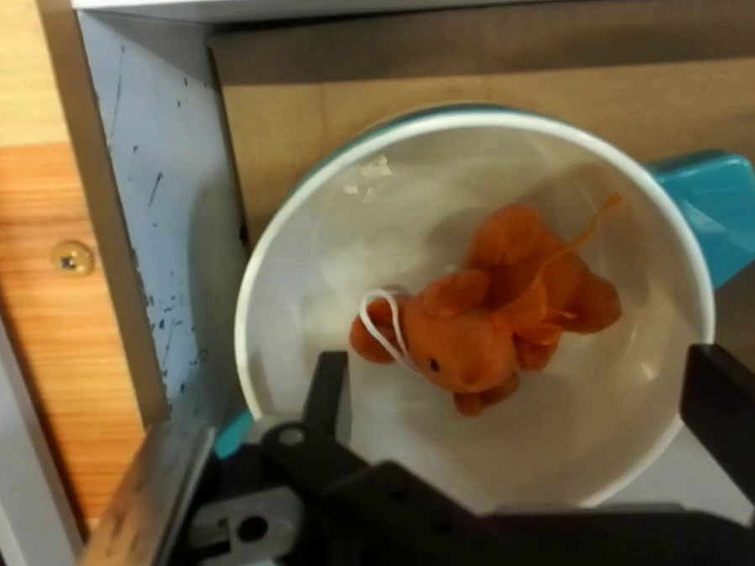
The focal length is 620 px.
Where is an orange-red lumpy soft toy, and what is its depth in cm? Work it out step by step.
Pixel: (486, 321)
Opposite edges: (470, 247), (549, 360)
Size in pixels = √((549 − 470)² + (360 − 247)²) = 138 px
Actual size ≈ 4.4 cm
Distance = focal length × actual size / size in pixels = 620 × 4.4 / 138 = 19.8 cm
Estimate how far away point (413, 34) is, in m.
0.191
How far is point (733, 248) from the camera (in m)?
0.175
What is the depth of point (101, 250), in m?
0.133
